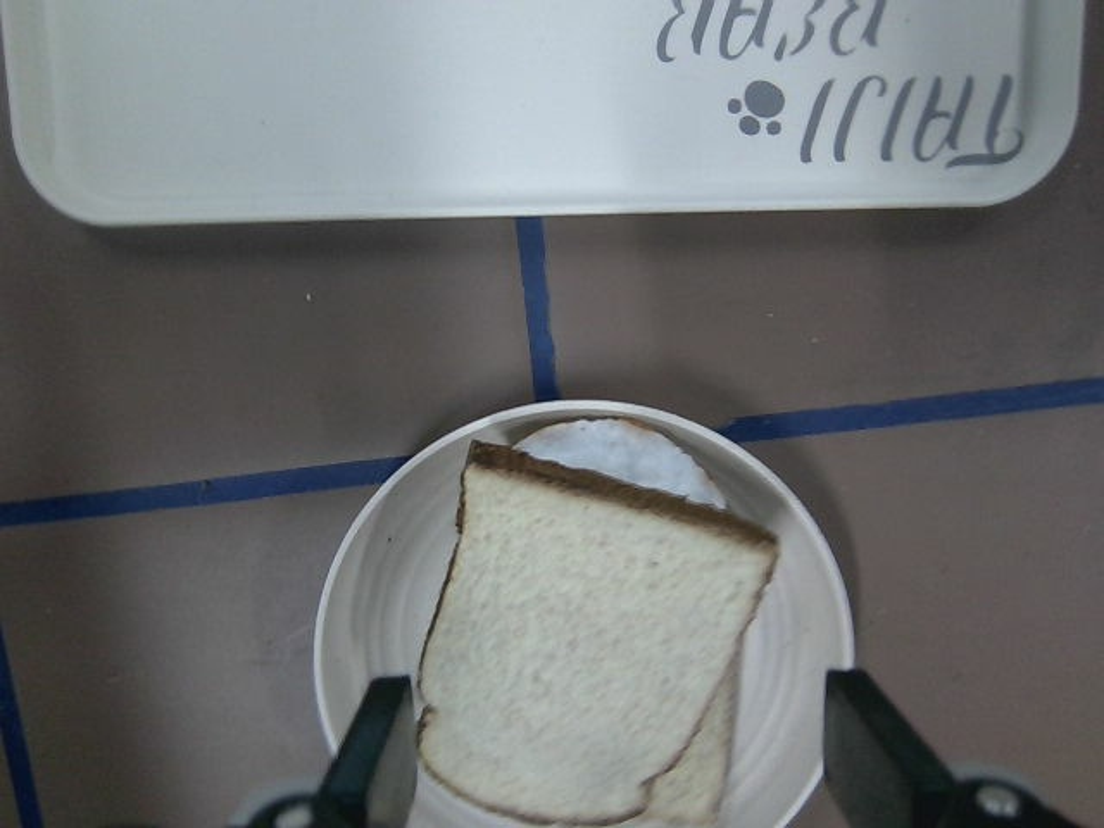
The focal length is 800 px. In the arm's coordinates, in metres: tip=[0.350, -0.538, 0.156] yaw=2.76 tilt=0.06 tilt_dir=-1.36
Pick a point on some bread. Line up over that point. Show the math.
Bread: pixel (599, 599)
Where the gripper would land: (603, 565)
Offset right in the image: about -0.001 m
Offset up in the image: about -0.013 m
Image right, in the arm's axes = (cos(yaw), sin(yaw)) = (cos(2.76), sin(2.76)) = (-0.928, 0.372)
Image up, in the arm's axes = (-sin(yaw), cos(yaw)) = (-0.372, -0.928)
Move = offset right * image right + offset up * image up = -0.001 * (-0.928, 0.372) + (-0.013) * (-0.372, -0.928) = (0.006, 0.012) m
Target = tip + move = (0.350, -0.538) + (0.006, 0.012) = (0.356, -0.526) m
Length of the move = sqrt(0.006^2 + 0.012^2) = 0.013 m
Lined up to begin with (within 0.02 m)? 0.013 < 0.02, so yes
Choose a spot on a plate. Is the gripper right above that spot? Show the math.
Plate: pixel (385, 578)
Where the gripper would land: (603, 565)
Offset right in the image: about -0.084 m
Offset up in the image: about -0.016 m
Image right, in the arm's axes = (cos(yaw), sin(yaw)) = (cos(2.76), sin(2.76)) = (-0.928, 0.372)
Image up, in the arm's axes = (-sin(yaw), cos(yaw)) = (-0.372, -0.928)
Move = offset right * image right + offset up * image up = -0.084 * (-0.928, 0.372) + (-0.016) * (-0.372, -0.928) = (0.084, -0.016) m
Target = tip + move = (0.350, -0.538) + (0.084, -0.016) = (0.434, -0.554) m
Length of the move = sqrt(0.084^2 + (-0.016)^2) = 0.086 m
Lined up (within 0.02 m)? 0.086 >= 0.02, so no
